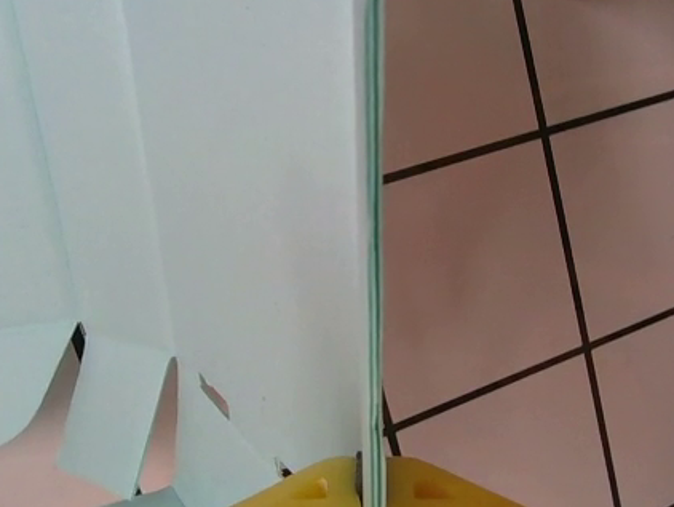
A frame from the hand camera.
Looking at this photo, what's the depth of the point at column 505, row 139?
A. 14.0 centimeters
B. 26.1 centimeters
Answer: B.
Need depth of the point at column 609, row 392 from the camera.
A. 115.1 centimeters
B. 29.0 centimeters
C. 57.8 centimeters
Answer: B.
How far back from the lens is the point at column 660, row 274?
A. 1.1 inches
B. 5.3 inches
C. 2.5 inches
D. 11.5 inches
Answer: D.
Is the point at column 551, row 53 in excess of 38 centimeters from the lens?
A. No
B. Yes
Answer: A.
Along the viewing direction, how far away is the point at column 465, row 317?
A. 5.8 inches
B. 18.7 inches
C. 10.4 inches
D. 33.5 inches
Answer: C.
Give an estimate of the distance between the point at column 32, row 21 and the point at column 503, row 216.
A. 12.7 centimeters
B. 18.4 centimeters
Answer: B.
